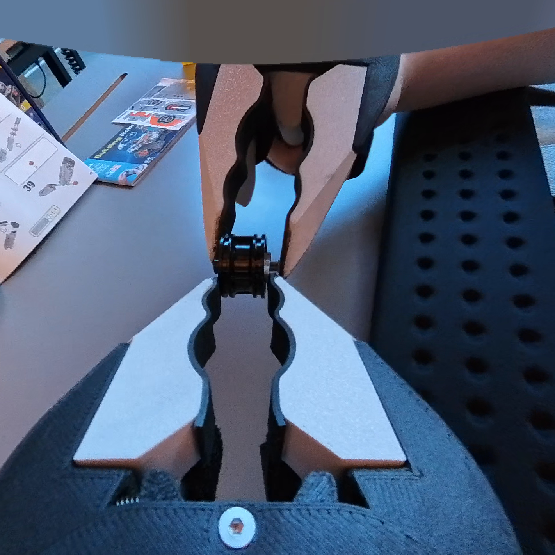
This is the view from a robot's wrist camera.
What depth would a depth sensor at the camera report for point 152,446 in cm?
6.0
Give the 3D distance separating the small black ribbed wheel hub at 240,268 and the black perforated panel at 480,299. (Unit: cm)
14.1
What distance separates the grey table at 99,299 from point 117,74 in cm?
59.1
